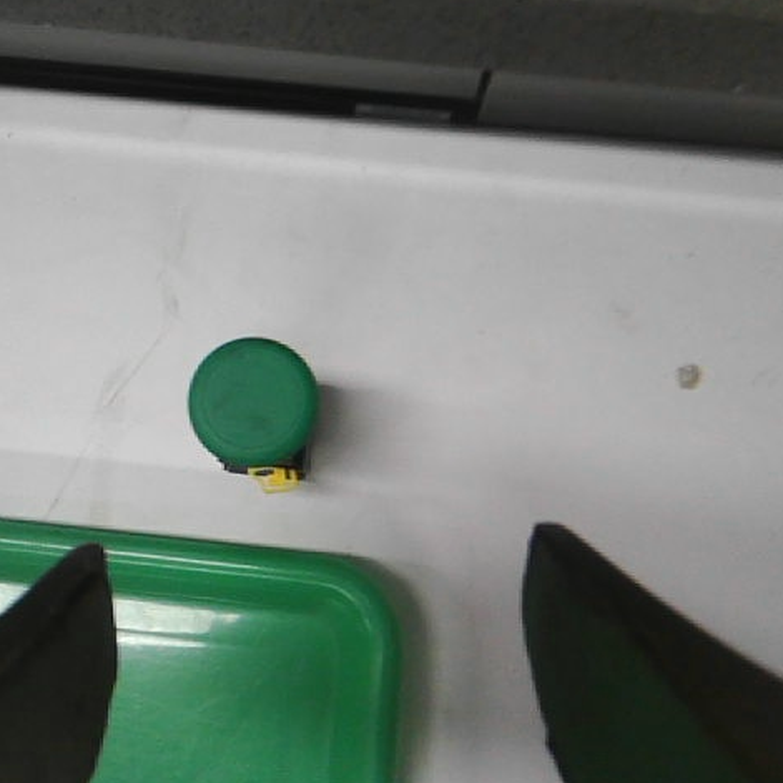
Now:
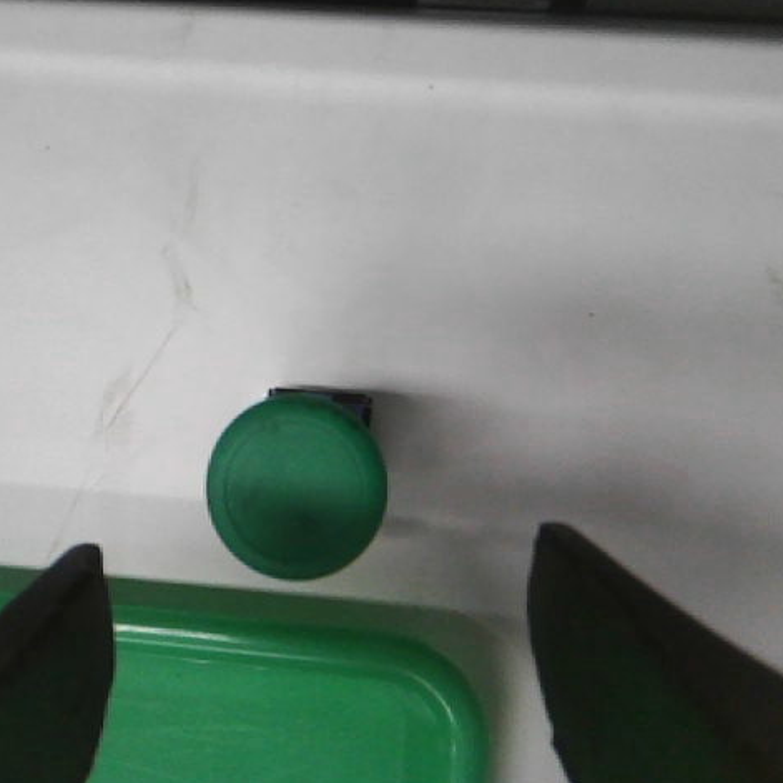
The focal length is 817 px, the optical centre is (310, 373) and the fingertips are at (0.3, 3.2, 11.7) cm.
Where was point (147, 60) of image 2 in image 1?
[153, 141]
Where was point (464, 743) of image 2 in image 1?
[381, 646]
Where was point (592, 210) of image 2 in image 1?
[482, 257]
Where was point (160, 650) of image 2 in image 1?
[138, 569]
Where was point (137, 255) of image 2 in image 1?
[137, 279]
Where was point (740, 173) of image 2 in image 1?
[587, 235]
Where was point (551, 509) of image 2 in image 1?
[454, 478]
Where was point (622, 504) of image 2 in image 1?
[508, 474]
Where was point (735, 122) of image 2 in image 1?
[582, 199]
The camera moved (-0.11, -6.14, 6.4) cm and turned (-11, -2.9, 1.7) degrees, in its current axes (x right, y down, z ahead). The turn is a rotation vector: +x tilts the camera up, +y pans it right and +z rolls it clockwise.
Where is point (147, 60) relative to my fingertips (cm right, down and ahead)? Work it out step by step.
Same point in image 1: (153, 141)
Lens distortion: small
Corrected for the turn = (153, 141) rotated by (11, 2.9, -1.7) degrees = (176, -33)
Shift in y = -33 - 60 = -93 px
Pixels from centre = -33 - 373 = -406 px
Depth = (focal length × move down - pixels from centre × move ahead) / shift = (817 × (-6.14) - (-406) × 6.4) / (-93) = (-5016.38 - (-2598.4)) / (-93) = -2417.98 / (-93) = 26.0 cm
Right of the camera = (x - centre x) × depth / focal length = (147 - 310) × 26.0 / 817 = -5.2 cm
Down from the camera = (y - centre y) × depth / focal length = (60 - 373) × 26.0 / 817 = -10.0 cm
From the fingertips = (right, down, depth) - fingertips = (-5.2, -10.0, 26.0) - (0.3, 3.2, 11.7) = (-5.5, -13.2, 14.3) cm
Is that point where the fingertips would close? no
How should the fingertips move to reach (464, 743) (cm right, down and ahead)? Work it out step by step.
Same point in image 1: (381, 646)
Lens distortion: small
Corrected for the turn = (381, 646) rotated by (11, 2.9, -1.7) degrees = (425, 479)
Shift in y = 479 - 743 = -264 px
Pixels from centre = 479 - 373 = 106 px
Depth = (focal length × move down - pixels from centre × move ahead) / shift = (817 × (-6.14) - 106 × 6.4) / (-264) = (-5016.38 - 678.4) / (-264) = -5694.78 / (-264) = 21.6 cm
Right of the camera = (x - centre x) × depth / focal length = (464 - 310) × 21.6 / 817 = 4.1 cm
Down from the camera = (y - centre y) × depth / focal length = (743 - 373) × 21.6 / 817 = 9.8 cm
From the fingertips = (right, down, depth) - fingertips = (4.1, 9.8, 21.6) - (0.3, 3.2, 11.7) = (3.8, 6.6, 9.9) cm
Is that point where the fingertips would close? no
